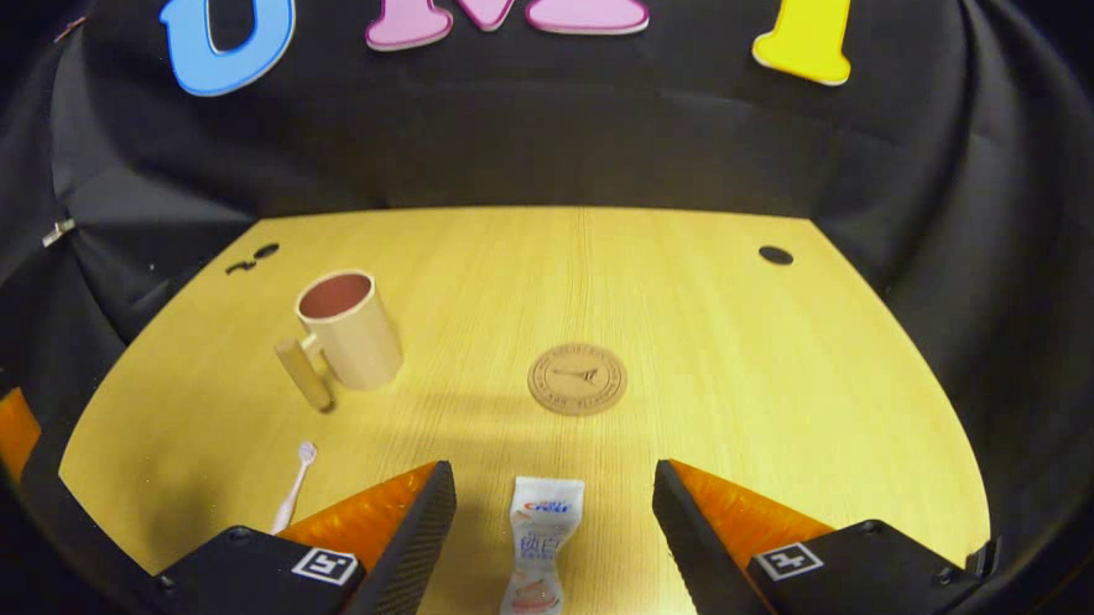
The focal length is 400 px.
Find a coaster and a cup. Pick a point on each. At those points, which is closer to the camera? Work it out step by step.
Coaster: at (578, 378), depth ≈ 35.8 cm
Cup: at (349, 329), depth ≈ 30.9 cm
Compare the depths: 30.9 < 35.8
Answer: cup
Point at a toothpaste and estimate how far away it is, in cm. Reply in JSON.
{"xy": [536, 564], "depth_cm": 20.6}
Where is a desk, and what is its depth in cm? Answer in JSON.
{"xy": [733, 335], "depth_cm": 38.8}
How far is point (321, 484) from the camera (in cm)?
25.7
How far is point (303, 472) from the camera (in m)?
0.262
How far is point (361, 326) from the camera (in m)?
0.317
